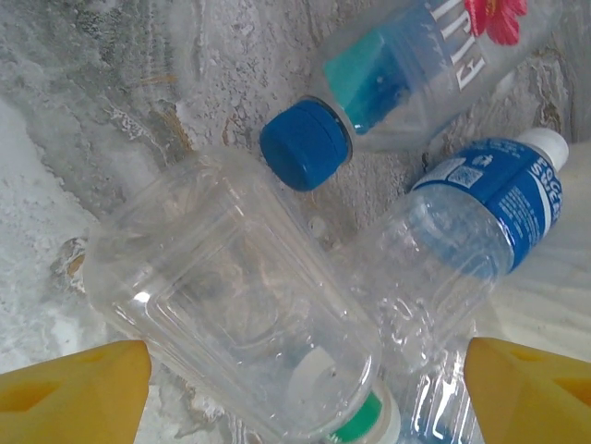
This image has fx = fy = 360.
[request] To slip past the blue-labelled bottle near (394, 76) without contact, should the gripper travel along the left or right part of the frame?
[reply] Left.
[request] If this image were mirrored top-to-bottom, would the blue-white cap near (305, 142) then be to the left or right of the blue-labelled bottle near (394, 76)?
[reply] Left.
